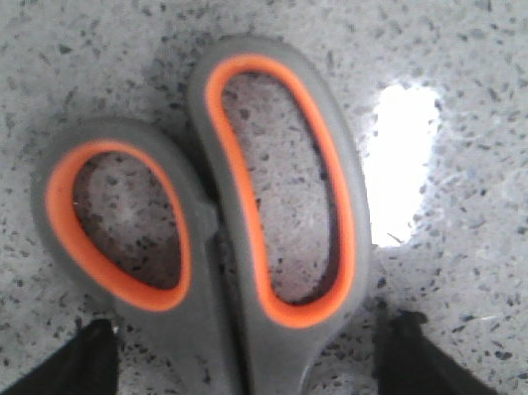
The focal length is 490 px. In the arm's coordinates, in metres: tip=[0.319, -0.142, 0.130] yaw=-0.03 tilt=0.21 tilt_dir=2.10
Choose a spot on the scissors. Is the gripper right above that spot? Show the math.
Scissors: pixel (275, 361)
Going straight down, the gripper lands at: (250, 357)
Gap right in the picture ≈ 0.006 m
Gap up in the picture ≈ -0.001 m
Picture right, in the arm's axes = (cos(yaw), sin(yaw)) = (cos(-0.03), sin(-0.03)) = (1.000, -0.030)
Picture up, in the arm's axes = (-sin(yaw), cos(yaw)) = (0.030, 1.000)
Move = gap right × picture right + gap up × picture up = 0.006 × (1.000, -0.030) + (-0.001) × (0.030, 1.000) = (0.006, -0.001) m
Target = tip + move = (0.319, -0.142) + (0.006, -0.001) = (0.325, -0.143) m
Length of the move = √(0.006² + (-0.001)²) = 0.006 m
Lined up (within 0.02 m)? 0.006 < 0.02, so yes
